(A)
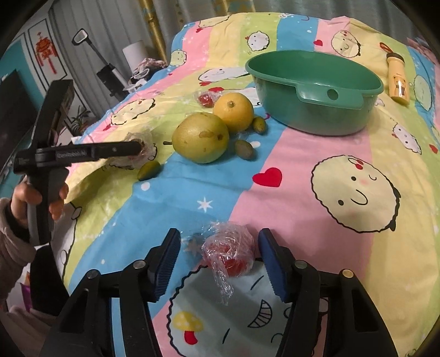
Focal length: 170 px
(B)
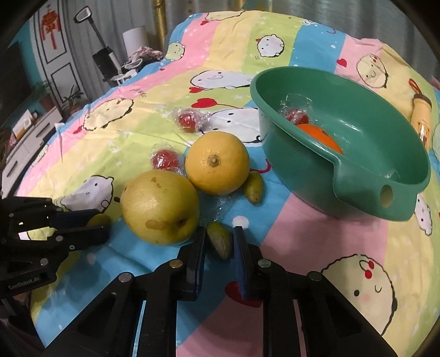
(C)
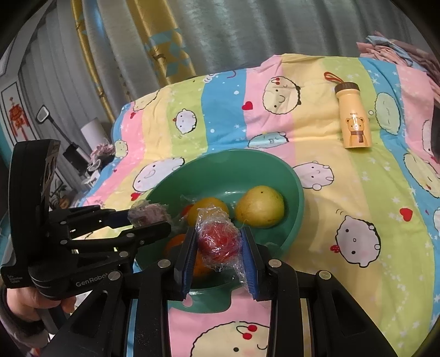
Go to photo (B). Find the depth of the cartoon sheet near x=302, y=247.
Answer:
11.4cm.
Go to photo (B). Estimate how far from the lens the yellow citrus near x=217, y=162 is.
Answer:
11.2cm.
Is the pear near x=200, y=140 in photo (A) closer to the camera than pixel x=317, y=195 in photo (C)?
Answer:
Yes.
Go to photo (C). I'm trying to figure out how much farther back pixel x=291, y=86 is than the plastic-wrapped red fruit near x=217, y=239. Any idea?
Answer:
20.8cm.
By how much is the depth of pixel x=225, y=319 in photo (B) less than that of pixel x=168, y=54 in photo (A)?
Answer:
45.7cm.
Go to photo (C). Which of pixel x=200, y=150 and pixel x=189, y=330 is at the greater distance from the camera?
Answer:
Pixel x=200, y=150.
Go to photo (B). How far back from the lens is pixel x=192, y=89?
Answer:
30.2cm.
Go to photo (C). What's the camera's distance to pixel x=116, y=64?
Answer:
71.5cm.
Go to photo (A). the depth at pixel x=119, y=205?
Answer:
17.7cm.
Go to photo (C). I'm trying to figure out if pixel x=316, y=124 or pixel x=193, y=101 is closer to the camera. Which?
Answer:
Pixel x=316, y=124.
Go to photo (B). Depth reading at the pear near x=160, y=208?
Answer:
9.1cm.
